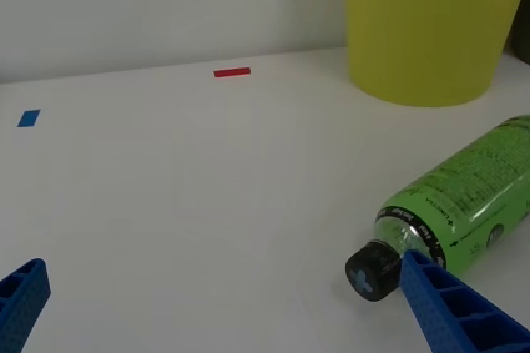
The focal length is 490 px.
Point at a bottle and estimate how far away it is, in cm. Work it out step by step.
Position in the image: (464, 206)
Opposite edges: (424, 176), (477, 256)
Apparent size = √((477 − 424)² + (256 − 176)²) = 96 px
Actual size ≈ 5.9 cm
Depth = focal length × actual size ÷ apparent size = 490 × 5.9 ÷ 96 = 30.1 cm
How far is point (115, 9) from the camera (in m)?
0.613
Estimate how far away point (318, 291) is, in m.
0.326
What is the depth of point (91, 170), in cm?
46.9
